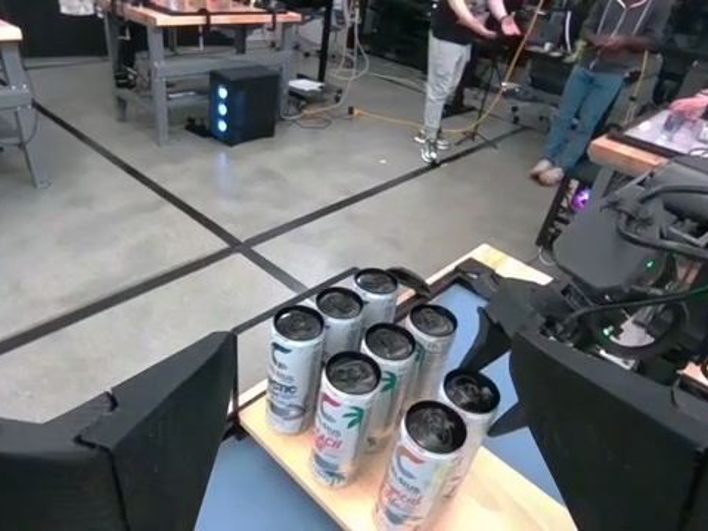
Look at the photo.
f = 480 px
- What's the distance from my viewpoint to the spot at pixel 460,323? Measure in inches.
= 33.4
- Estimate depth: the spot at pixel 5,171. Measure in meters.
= 2.738
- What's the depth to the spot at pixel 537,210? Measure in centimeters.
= 299.8
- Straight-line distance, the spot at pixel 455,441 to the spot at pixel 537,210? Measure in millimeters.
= 2843
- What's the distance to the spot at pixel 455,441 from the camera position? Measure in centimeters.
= 39.8
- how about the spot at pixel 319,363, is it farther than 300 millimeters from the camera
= yes
